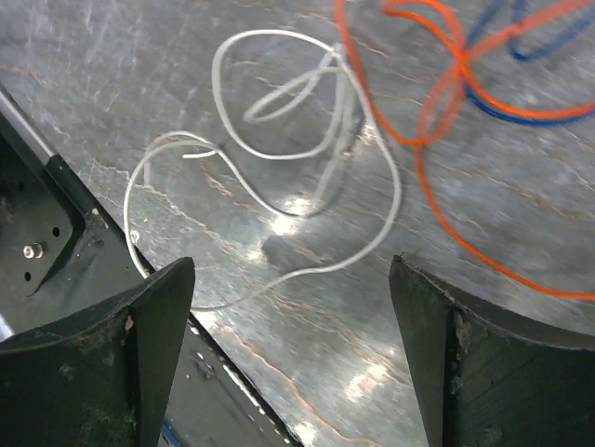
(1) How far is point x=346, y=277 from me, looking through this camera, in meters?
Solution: Point x=346, y=277 has a depth from the camera of 0.168m.
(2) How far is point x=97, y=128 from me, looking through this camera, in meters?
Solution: Point x=97, y=128 has a depth from the camera of 0.212m.
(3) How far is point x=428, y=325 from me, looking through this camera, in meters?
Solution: Point x=428, y=325 has a depth from the camera of 0.110m.
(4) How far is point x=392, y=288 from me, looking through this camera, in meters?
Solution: Point x=392, y=288 has a depth from the camera of 0.149m.
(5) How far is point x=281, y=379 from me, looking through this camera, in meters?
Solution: Point x=281, y=379 has a depth from the camera of 0.183m.
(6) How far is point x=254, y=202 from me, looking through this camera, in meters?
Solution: Point x=254, y=202 has a depth from the camera of 0.181m.
